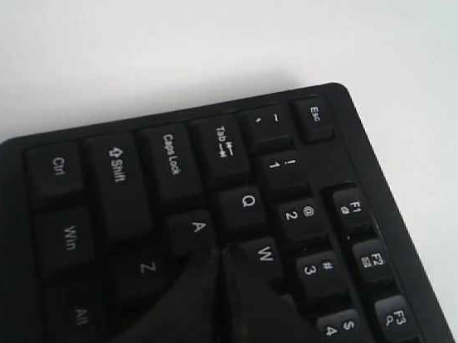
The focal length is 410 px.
(1) what correction lines the end effector up with the keyboard near (97, 210)? horizontal and vertical
Report lengths in meters. Roughly is fine. Tell me briefly.
Solution: 0.04 meters left and 0.02 meters up should do it.
(2) Distance from the jaw tips to the keyboard near (97, 210) along the approach axis in meters? Roughly is fine. Tell me briefly.
Solution: Still 0.02 meters.
